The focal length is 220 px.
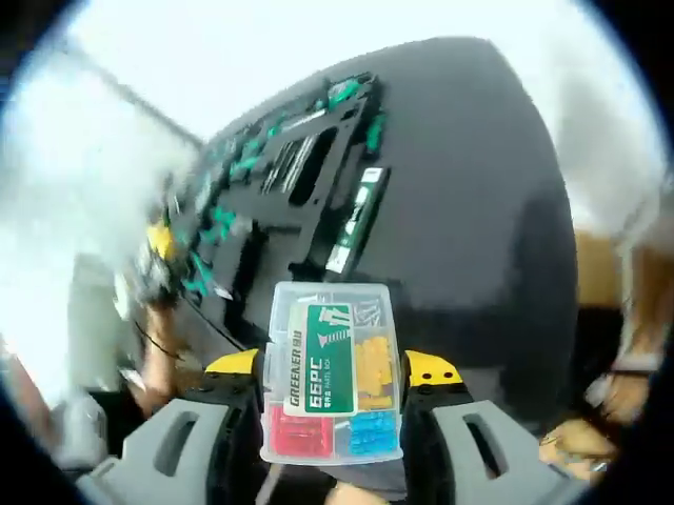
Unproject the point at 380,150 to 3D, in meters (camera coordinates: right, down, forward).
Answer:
(0.045, -0.100, 0.200)

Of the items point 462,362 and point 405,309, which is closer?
point 462,362

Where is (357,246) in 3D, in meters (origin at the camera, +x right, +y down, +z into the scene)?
(0.017, -0.004, 0.170)

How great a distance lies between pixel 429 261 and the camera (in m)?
0.136

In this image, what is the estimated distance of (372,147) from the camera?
0.199 meters

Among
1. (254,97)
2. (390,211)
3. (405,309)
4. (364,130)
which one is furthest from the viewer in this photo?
(254,97)

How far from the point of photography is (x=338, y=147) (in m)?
0.199

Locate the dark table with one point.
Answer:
[474,200]

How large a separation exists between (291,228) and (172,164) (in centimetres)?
110.9

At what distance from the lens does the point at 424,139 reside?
18.1 centimetres

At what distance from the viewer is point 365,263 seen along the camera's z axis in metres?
0.162

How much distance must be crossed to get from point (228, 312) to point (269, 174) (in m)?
0.174

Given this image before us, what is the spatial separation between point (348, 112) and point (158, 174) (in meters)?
1.084

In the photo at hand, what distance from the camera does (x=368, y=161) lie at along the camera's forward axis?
194 millimetres

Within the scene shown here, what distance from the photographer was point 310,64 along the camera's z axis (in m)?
0.460

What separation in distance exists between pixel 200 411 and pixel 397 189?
0.617 feet

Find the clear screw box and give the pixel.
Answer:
(331, 371)

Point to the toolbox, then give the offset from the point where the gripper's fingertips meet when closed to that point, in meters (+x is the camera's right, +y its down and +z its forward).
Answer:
[276, 200], offset (-0.072, -0.110, 0.096)

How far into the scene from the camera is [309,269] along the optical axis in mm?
169

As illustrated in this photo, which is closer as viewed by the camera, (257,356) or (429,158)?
(257,356)
